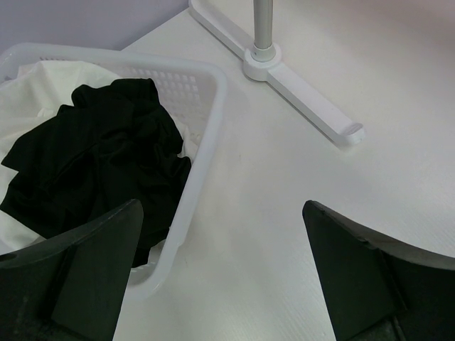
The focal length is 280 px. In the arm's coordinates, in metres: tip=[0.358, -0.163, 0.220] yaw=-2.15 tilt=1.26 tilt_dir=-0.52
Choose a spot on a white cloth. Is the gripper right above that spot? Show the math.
White cloth: pixel (32, 97)
Where the gripper would land: (257, 251)
Offset right in the picture: about -0.265 m
Offset up in the picture: about 0.177 m
Picture right, in the arm's axes = (cos(yaw), sin(yaw)) = (cos(-2.15), sin(-2.15)) = (-0.547, -0.837)
Picture up, in the arm's axes = (-sin(yaw), cos(yaw)) = (0.837, -0.547)
Move = offset right * picture right + offset up * picture up = -0.265 * (-0.547, -0.837) + 0.177 * (0.837, -0.547) = (0.293, 0.125) m
Target = tip + move = (0.358, -0.163) + (0.293, 0.125) = (0.651, -0.038) m
Distance to move = sqrt(0.293^2 + 0.125^2) = 0.319 m
Lined up (within 0.02 m)? 0.319 >= 0.02, so no
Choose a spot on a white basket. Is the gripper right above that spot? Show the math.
White basket: pixel (192, 88)
Where the gripper would land: (257, 251)
Offset right in the picture: about -0.068 m
Offset up in the picture: about 0.191 m
Picture right, in the arm's axes = (cos(yaw), sin(yaw)) = (cos(-2.15), sin(-2.15)) = (-0.547, -0.837)
Picture up, in the arm's axes = (-sin(yaw), cos(yaw)) = (0.837, -0.547)
Move = offset right * picture right + offset up * picture up = -0.068 * (-0.547, -0.837) + 0.191 * (0.837, -0.547) = (0.197, -0.048) m
Target = tip + move = (0.358, -0.163) + (0.197, -0.048) = (0.555, -0.211) m
Distance to move = sqrt(0.197^2 + (-0.048)^2) = 0.203 m
Lined up (within 0.02 m)? 0.203 >= 0.02, so no
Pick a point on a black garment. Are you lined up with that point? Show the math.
Black garment: pixel (108, 149)
Where the gripper would land: (257, 251)
Offset right in the picture: about -0.132 m
Offset up in the picture: about 0.085 m
Picture right, in the arm's axes = (cos(yaw), sin(yaw)) = (cos(-2.15), sin(-2.15)) = (-0.547, -0.837)
Picture up, in the arm's axes = (-sin(yaw), cos(yaw)) = (0.837, -0.547)
Move = offset right * picture right + offset up * picture up = -0.132 * (-0.547, -0.837) + 0.085 * (0.837, -0.547) = (0.143, 0.064) m
Target = tip + move = (0.358, -0.163) + (0.143, 0.064) = (0.501, -0.099) m
Distance to move = sqrt(0.143^2 + 0.064^2) = 0.157 m
Lined up (within 0.02 m)? 0.157 >= 0.02, so no
